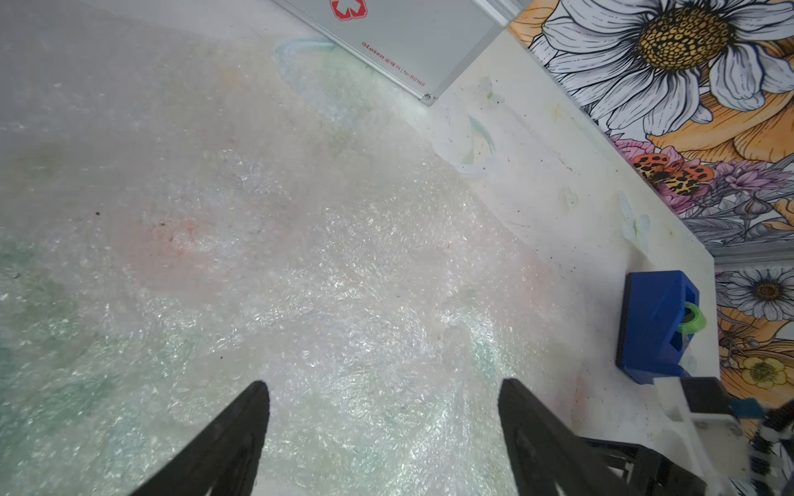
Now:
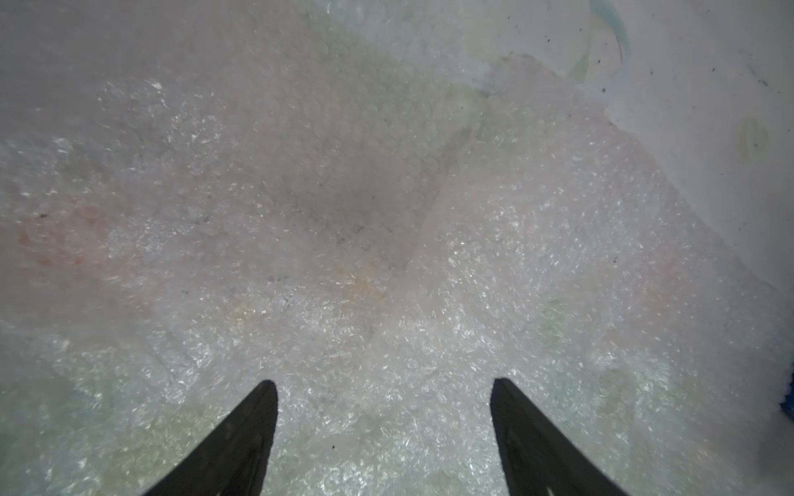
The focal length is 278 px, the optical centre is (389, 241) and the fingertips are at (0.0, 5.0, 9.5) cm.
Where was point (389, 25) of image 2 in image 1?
[365, 129]
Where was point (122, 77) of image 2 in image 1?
[221, 148]
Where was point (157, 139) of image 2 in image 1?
[235, 183]
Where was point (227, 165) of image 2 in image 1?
[273, 199]
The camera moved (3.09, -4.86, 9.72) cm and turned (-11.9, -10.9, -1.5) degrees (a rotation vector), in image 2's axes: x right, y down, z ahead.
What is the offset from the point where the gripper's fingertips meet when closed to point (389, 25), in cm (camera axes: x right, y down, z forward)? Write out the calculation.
Same point in image 1: (365, 129)
Lens distortion: small
Corrected for the turn = (365, 129) rotated by (11.9, 10.9, 1.5) degrees = (423, 54)
Parallax in x = 423 - 389 = 34 px
Pixels from centre = 423 - 389 = 34 px
Depth = (focal length * move right - pixels from centre * move ahead) / parallax = (278 * 3.09 - 34 * 9.72) / 34 = (859.02 - 330.48) / 34 = 528.54 / 34 = 15.5 cm
Right of the camera ~ 0.0 cm
Down from the camera ~ -11.3 cm
From the fingertips = (right, down, depth) - fingertips = (0.0, -11.3, 15.5) - (0.0, 5.0, 9.5) = (0.0, -16.3, 6.0) cm
Between the fingers? no
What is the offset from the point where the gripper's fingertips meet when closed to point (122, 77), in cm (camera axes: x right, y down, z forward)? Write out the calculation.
Same point in image 1: (221, 148)
Lens distortion: small
Corrected for the turn = (221, 148) rotated by (11.9, 10.9, 1.5) degrees = (278, 87)
Parallax in x = 278 - 122 = 156 px
Pixels from centre = 278 - 389 = -111 px
Depth = (focal length * move right - pixels from centre * move ahead) / parallax = (278 * 3.09 - (-111) * 9.72) / 156 = (859.02 - (-1078.92)) / 156 = 1937.94 / 156 = 12.4 cm
Right of the camera ~ -12.0 cm
Down from the camera ~ -6.9 cm
From the fingertips = (right, down, depth) - fingertips = (-12.0, -6.9, 12.4) - (0.0, 5.0, 9.5) = (-12.0, -11.9, 2.9) cm
Between the fingers? no
